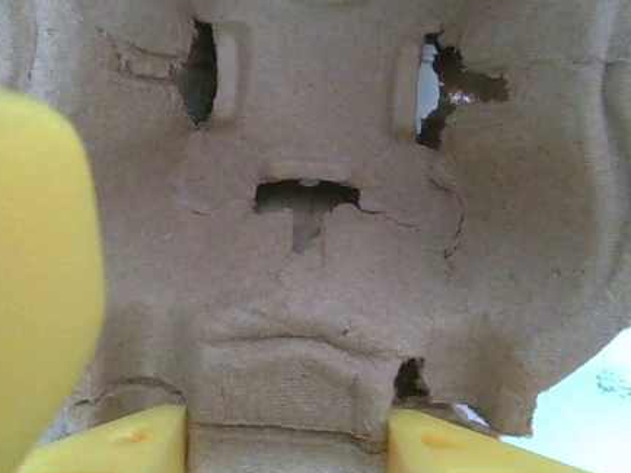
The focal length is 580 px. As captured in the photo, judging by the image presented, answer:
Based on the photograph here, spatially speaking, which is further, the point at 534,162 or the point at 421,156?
the point at 421,156

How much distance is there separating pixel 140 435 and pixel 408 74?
77 millimetres

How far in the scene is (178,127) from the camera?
10.2 cm

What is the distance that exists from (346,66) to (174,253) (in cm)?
4.7

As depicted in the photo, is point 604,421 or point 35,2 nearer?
point 35,2

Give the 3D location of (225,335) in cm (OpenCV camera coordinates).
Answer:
(-1.4, 1.5, 8.6)

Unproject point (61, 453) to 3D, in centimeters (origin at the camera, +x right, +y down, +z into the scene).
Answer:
(-3.3, 2.8, 7.2)

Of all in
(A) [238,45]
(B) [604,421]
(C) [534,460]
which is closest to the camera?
(C) [534,460]

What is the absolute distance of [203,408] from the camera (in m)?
0.086

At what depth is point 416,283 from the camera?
0.097 metres

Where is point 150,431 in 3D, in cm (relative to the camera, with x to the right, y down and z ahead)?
(-2.3, 2.7, 8.0)

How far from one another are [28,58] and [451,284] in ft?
0.242

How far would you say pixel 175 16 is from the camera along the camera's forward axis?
95 millimetres

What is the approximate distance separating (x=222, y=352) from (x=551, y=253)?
52 millimetres

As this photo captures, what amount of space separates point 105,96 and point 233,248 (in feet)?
0.105

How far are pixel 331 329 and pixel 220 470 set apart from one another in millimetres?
27

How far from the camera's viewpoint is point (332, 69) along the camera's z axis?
0.108m

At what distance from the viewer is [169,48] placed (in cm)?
9.5

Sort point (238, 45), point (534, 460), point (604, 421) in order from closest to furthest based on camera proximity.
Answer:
point (534, 460)
point (238, 45)
point (604, 421)

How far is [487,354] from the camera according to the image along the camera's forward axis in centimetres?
9.1

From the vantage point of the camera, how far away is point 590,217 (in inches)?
3.25

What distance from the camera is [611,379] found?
16.3 cm

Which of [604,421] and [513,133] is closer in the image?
[513,133]
